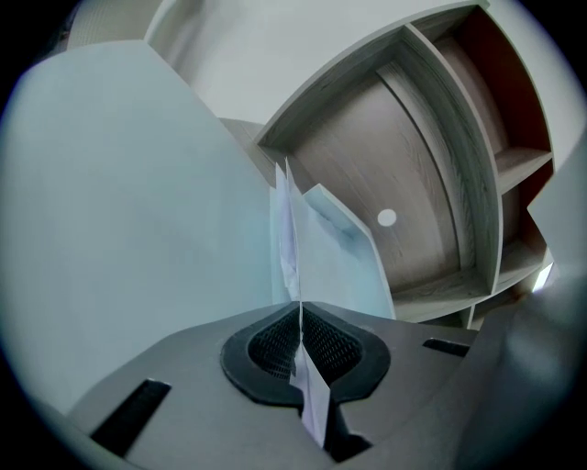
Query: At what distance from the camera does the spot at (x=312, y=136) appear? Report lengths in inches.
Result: 11.5
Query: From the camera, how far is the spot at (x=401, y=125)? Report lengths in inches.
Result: 8.0
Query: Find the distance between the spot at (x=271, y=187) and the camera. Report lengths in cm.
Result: 20.5
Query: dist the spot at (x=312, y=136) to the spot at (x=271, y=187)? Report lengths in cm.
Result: 20.2
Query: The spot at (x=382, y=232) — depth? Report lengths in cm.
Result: 34.7
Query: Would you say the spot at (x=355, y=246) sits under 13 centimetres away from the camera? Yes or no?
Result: No
